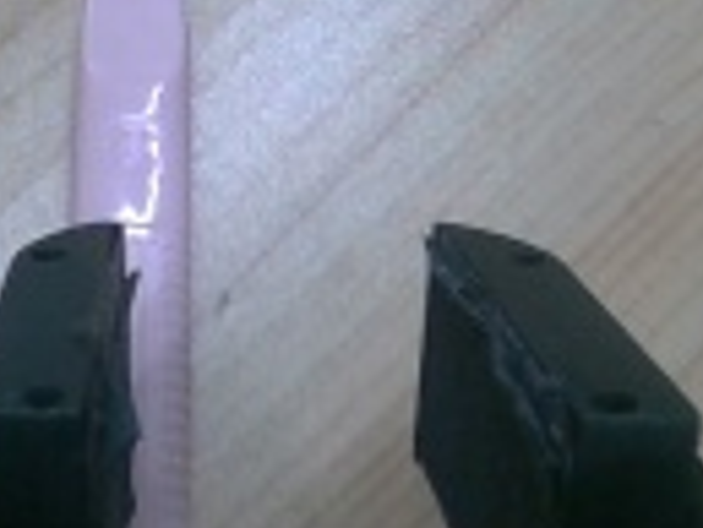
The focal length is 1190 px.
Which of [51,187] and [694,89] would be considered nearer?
[51,187]

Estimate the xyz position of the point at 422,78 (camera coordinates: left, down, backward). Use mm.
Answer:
(-8, -22, -144)

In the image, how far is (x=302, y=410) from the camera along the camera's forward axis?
0.13 m

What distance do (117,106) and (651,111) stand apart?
2.51 inches

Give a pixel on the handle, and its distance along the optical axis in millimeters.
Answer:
(138, 182), 131 millimeters

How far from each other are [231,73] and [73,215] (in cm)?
2.6

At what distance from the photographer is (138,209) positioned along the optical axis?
130 millimetres

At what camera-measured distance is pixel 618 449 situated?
0.08 metres

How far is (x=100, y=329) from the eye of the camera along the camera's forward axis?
0.281 feet

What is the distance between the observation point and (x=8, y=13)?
0.14 meters

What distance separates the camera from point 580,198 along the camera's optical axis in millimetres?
142

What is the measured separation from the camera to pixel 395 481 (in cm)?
12.5

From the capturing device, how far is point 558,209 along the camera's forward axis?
0.14 meters

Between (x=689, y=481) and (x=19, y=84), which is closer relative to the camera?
(x=689, y=481)

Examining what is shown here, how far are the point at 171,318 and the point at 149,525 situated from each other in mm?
23

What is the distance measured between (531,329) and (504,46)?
2.62 inches

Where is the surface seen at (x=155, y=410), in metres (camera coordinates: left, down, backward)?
(0.021, 0.015, -0.121)

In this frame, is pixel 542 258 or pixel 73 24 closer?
pixel 542 258
